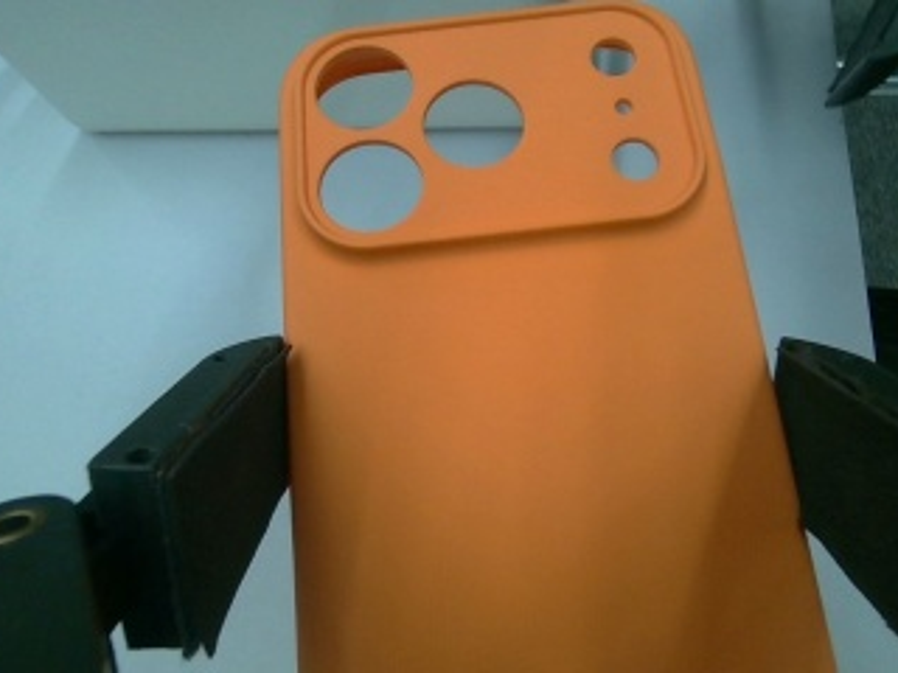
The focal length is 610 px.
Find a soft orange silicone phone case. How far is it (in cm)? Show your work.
Location: (548, 500)
Endpoints: (292, 355), (760, 335)
Size in the image = sqrt((760 - 292)^2 + (355 - 335)^2) = 468 px
True size: about 6.8 cm
Depth = focal length * true size / size in the image = 610 * 6.8 / 468 = 8.9 cm
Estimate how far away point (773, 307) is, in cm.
22.1
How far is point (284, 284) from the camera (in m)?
0.090
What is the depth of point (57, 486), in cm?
23.3
